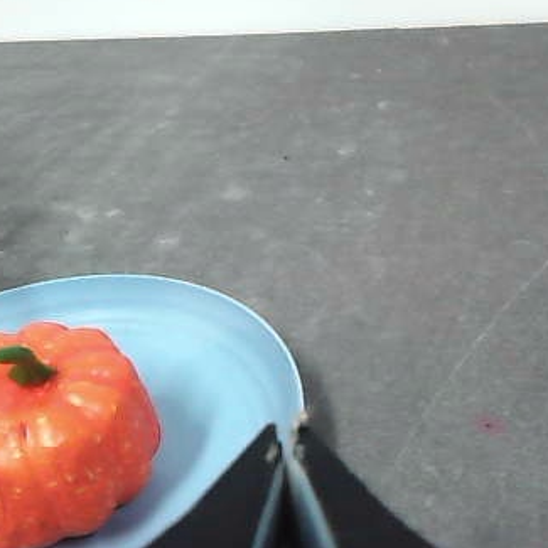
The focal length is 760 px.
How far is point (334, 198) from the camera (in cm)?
45.4
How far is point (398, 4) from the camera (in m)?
0.715
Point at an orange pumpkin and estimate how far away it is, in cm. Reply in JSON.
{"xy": [31, 432], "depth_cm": 23.2}
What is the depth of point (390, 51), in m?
0.667
